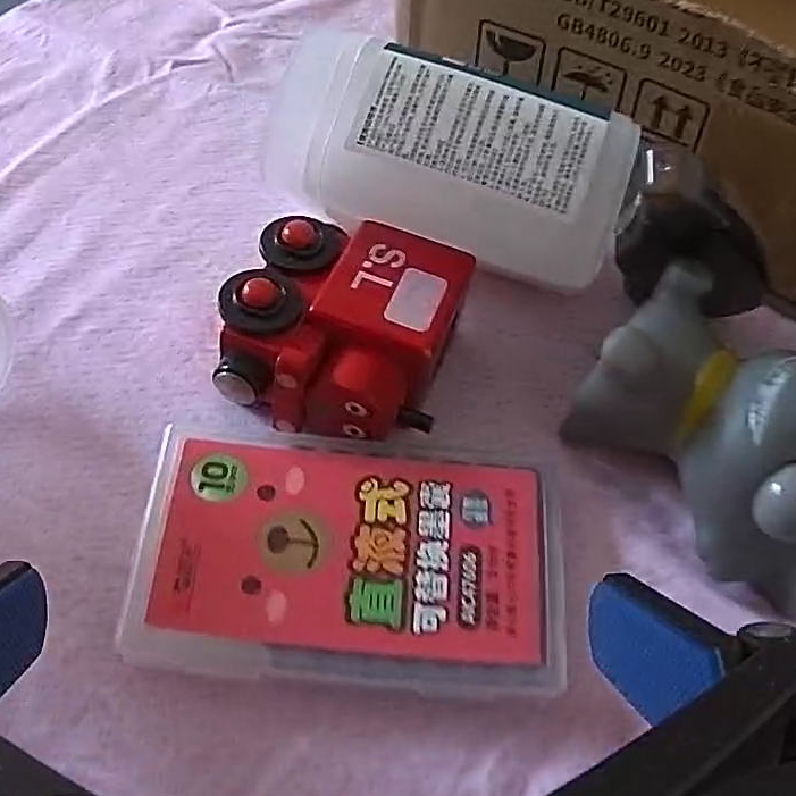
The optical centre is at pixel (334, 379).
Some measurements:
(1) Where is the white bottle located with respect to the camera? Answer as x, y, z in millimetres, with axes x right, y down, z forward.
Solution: (28, -48, 180)
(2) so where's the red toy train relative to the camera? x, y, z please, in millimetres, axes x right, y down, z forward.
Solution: (4, -11, 183)
